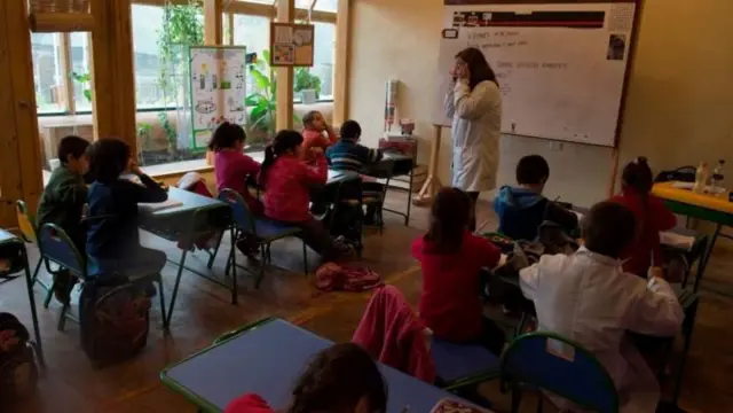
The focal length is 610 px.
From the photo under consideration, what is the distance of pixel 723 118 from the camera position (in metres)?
4.89

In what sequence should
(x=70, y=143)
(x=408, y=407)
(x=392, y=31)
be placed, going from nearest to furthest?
(x=408, y=407), (x=70, y=143), (x=392, y=31)

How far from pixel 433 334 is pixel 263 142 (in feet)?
17.2

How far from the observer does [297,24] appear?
6.02 m

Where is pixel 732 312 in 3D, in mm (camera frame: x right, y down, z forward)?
(2324, 673, 3871)

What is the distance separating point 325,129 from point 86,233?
7.40 ft

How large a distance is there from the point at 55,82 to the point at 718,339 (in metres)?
5.88

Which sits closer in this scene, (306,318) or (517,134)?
(306,318)

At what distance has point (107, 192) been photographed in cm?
289

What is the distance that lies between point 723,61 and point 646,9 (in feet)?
2.49

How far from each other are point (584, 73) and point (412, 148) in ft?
6.25

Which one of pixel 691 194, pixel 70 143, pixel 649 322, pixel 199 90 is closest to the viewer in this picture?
pixel 649 322

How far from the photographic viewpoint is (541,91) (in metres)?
5.38

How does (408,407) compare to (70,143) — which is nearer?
(408,407)

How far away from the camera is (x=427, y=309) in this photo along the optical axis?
2.35 metres

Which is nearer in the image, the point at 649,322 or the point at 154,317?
the point at 649,322

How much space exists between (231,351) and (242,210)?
200 cm

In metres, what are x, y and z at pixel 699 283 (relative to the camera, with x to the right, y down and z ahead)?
(2.26, 0.53, 4.15)

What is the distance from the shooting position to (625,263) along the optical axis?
2760 millimetres

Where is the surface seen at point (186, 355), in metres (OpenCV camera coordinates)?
(-0.89, 0.73, 3.00)

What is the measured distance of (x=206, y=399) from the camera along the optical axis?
4.89 feet

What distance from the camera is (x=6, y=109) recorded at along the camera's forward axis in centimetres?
435

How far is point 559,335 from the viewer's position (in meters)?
1.77
